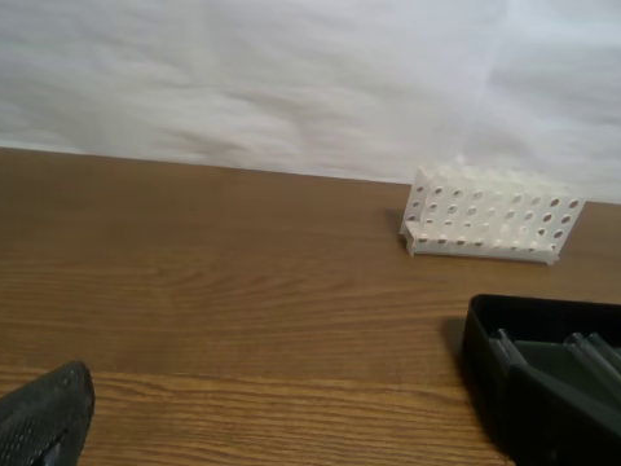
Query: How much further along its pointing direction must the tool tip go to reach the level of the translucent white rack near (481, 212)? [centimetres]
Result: about 35.5 cm
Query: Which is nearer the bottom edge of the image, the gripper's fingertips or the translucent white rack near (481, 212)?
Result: the gripper's fingertips
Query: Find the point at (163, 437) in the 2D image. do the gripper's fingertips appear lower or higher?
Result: higher
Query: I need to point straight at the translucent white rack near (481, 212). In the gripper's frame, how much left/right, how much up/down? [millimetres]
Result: 194 mm to the right and 107 mm down
